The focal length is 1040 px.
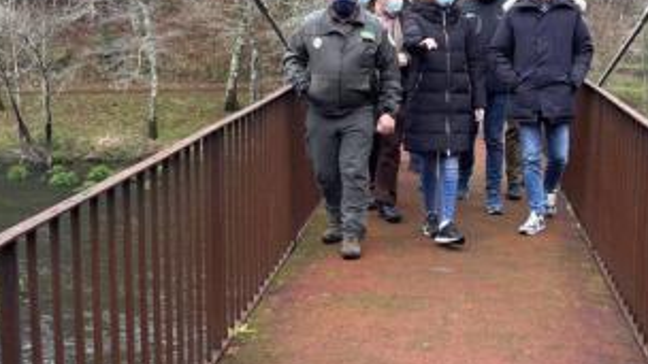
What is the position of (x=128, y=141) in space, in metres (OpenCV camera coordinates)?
(-5.06, -1.07, 27.60)

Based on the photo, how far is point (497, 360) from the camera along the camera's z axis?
436 cm

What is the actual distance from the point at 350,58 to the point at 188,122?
2410 cm

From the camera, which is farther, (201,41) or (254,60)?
(201,41)

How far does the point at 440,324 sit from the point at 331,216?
1689 millimetres

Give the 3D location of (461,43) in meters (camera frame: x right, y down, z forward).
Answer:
(0.81, -0.82, 6.09)

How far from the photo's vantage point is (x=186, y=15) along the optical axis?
29911 mm

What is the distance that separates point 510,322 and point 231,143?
1.54m

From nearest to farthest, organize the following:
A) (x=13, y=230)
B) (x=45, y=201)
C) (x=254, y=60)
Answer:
(x=13, y=230) < (x=45, y=201) < (x=254, y=60)

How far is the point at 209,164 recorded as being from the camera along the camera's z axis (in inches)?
166

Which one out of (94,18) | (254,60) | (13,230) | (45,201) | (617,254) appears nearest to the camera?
(13,230)

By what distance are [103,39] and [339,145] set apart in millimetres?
29751

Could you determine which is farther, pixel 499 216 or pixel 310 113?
pixel 499 216

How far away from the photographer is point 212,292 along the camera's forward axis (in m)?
4.32

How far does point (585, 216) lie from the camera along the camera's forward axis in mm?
6542

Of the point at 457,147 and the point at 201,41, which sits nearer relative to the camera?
the point at 457,147

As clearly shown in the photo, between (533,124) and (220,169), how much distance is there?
2.38 meters

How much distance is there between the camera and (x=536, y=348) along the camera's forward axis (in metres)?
4.52

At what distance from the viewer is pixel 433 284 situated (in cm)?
545

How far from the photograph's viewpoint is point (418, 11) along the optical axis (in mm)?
6133

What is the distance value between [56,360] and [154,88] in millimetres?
25557

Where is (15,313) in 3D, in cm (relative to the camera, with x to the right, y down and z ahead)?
(-73, 31, 257)

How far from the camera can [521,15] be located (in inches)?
237
